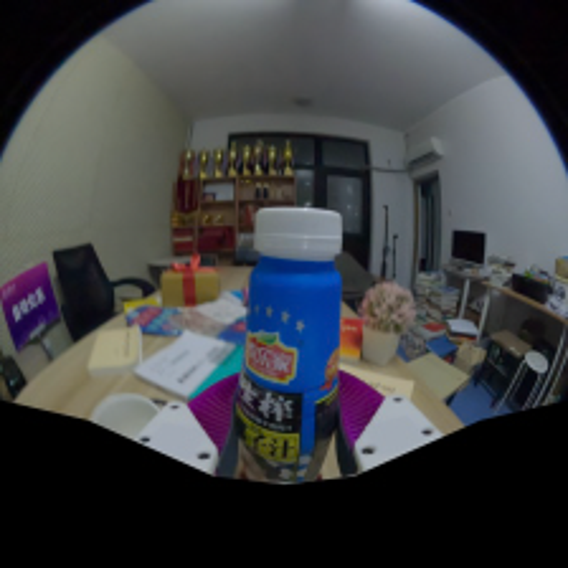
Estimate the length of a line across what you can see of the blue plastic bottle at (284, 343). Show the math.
Real span: about 3.7 cm
Endpoints: (248, 338), (338, 352)
Apparent span = sqrt((338 - 248)^2 + (352 - 338)^2) = 91 px
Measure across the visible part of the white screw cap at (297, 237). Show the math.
Real span: about 1.8 cm
Endpoints: (297, 209), (297, 259)
Apparent span = 259 - 209 = 50 px
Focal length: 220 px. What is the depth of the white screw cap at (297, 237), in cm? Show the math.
Depth = focal length * real span / apparent span = 220 * 1.8 / 50 = 7.9 cm
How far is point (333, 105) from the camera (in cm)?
243.4
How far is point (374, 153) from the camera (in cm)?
308.0
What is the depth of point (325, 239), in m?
0.079
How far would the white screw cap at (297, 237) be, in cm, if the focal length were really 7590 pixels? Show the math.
Depth = focal length * real span / apparent span = 7590 * 1.8 / 50 = 273.2 cm
